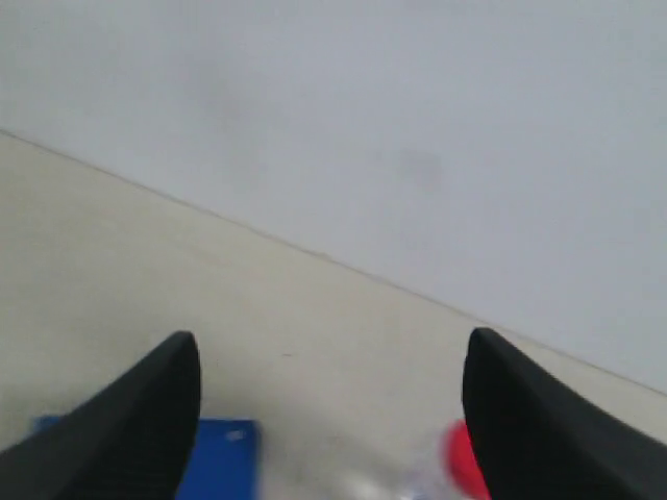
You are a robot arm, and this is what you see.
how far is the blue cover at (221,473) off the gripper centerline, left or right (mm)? 88 mm left
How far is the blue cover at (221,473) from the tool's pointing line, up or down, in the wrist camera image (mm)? 265 mm down
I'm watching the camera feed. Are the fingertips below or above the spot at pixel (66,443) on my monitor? above
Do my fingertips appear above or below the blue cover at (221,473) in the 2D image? above
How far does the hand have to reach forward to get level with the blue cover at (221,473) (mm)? 228 mm
